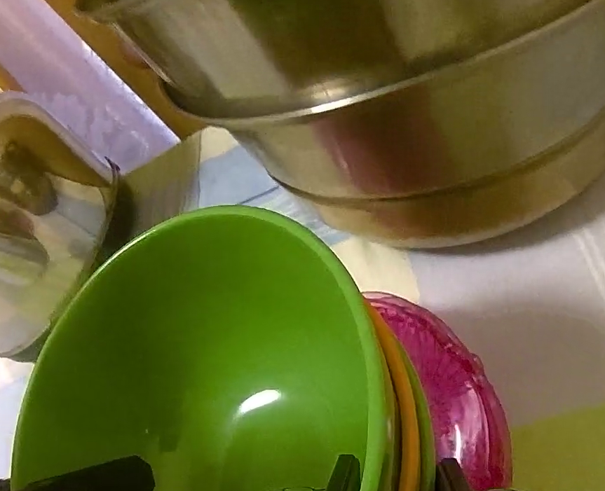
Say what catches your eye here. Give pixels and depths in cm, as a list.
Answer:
- thin orange bowl (402,483): 10.2 cm

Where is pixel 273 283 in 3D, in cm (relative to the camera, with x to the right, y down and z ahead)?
(-0.9, 1.2, 16.3)

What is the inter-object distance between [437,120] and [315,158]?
6.3cm

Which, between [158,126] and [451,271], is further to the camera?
[158,126]

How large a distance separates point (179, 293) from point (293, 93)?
0.280 ft

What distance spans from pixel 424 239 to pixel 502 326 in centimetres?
6.4

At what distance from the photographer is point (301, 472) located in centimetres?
16.4

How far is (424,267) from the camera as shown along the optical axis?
310 mm

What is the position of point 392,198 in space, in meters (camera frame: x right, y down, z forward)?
(0.043, -0.023, 0.252)

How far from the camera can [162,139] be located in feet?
1.780

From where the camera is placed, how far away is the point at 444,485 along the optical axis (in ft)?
0.338

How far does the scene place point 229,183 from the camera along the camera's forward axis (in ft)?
1.488

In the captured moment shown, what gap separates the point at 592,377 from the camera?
0.225m

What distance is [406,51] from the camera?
0.175m

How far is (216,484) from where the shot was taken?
0.588ft

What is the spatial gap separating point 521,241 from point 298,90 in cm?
16.7

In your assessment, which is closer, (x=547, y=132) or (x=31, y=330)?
(x=547, y=132)

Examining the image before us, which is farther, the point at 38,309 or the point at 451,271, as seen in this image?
the point at 38,309
